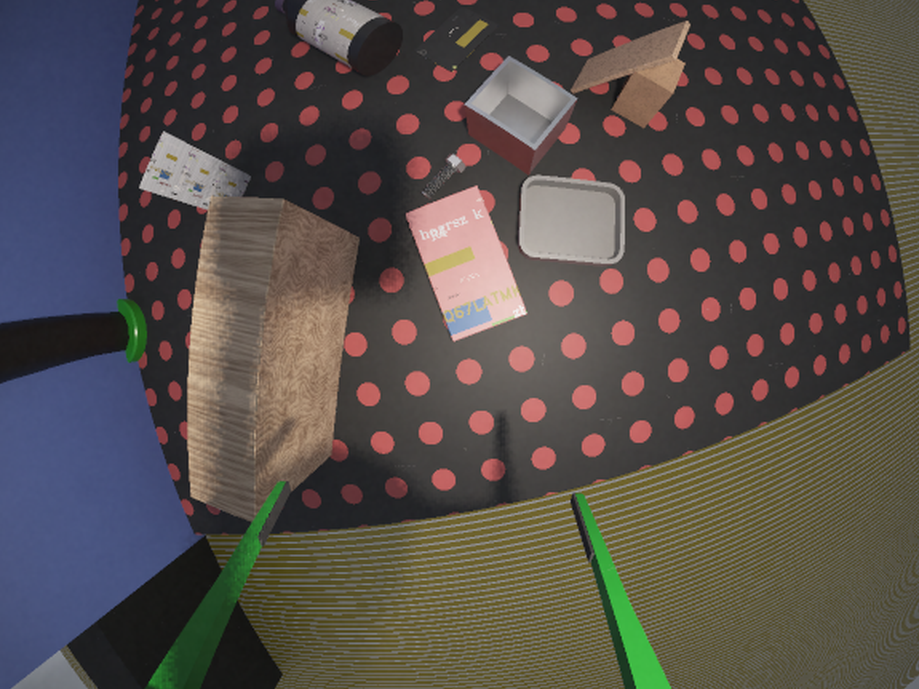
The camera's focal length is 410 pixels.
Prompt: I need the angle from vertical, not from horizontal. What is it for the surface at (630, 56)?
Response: About 27 deg.

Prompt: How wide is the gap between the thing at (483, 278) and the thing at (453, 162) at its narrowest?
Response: About 0.8 centimetres.

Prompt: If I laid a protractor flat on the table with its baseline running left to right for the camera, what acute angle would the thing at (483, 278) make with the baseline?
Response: About 69 deg.

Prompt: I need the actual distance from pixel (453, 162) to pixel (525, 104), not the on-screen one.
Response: About 10.2 centimetres.

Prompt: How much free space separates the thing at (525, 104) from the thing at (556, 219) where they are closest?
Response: About 0.9 centimetres.

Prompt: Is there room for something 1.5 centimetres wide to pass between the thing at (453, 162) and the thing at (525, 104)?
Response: Yes.

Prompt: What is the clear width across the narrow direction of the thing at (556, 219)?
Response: About 7.0 centimetres.

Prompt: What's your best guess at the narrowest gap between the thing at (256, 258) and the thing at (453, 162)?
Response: About 7.6 centimetres.

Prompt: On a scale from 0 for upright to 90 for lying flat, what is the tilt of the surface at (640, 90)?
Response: About 0 deg.

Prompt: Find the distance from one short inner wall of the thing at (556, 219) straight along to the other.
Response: About 9.1 centimetres.

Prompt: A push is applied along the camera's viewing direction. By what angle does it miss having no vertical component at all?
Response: About 83 deg.

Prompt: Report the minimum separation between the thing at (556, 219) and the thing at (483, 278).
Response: About 1.6 centimetres.

